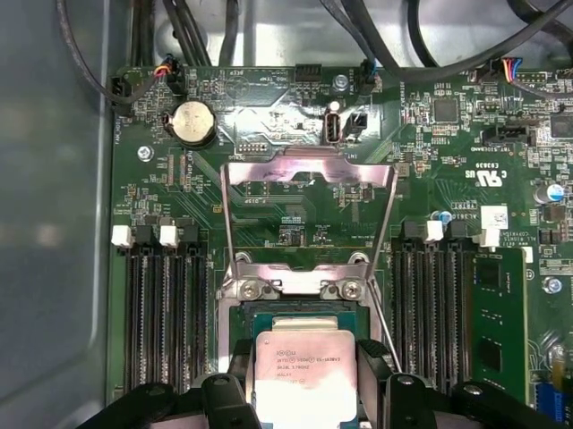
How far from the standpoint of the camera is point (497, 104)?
0.572 feet

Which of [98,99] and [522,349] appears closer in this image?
[522,349]

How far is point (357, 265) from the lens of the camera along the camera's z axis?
6.56 inches

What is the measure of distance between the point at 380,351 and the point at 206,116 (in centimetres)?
12.8

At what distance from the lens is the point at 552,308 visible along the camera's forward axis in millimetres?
167

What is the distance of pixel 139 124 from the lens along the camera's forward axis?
17.2 centimetres

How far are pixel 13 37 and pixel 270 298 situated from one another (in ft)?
0.437

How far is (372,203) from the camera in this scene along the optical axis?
0.170m

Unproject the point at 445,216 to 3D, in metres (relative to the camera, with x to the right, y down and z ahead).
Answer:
(0.074, -0.001, 0.162)

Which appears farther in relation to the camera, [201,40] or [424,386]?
[201,40]

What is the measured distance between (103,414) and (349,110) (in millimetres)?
154

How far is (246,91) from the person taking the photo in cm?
17.3

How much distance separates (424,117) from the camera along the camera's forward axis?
6.82 inches

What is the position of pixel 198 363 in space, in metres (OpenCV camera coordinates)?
(-0.040, 0.067, 0.163)

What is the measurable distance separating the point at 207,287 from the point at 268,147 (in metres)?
0.072

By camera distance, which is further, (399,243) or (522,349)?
(399,243)

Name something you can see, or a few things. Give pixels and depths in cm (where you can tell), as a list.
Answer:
- cpu cover [309, 167]
- motherboard [295, 99]: 17.3 cm

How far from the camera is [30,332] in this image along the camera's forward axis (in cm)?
11.9
